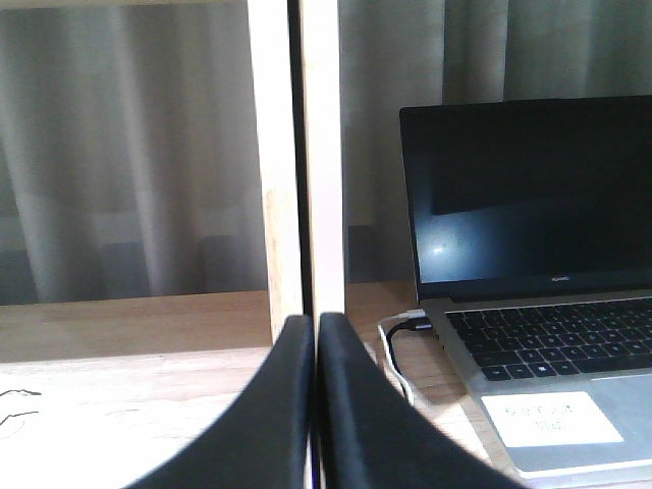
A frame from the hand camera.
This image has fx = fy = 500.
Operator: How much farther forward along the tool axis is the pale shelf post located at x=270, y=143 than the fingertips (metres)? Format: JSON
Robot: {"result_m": 0.144}
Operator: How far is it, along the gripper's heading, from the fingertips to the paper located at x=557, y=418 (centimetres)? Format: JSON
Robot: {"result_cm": 17.9}
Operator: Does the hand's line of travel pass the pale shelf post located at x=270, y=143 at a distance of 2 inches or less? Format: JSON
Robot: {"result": true}
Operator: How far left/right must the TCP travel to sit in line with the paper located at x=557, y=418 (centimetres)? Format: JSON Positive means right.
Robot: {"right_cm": 17.8}
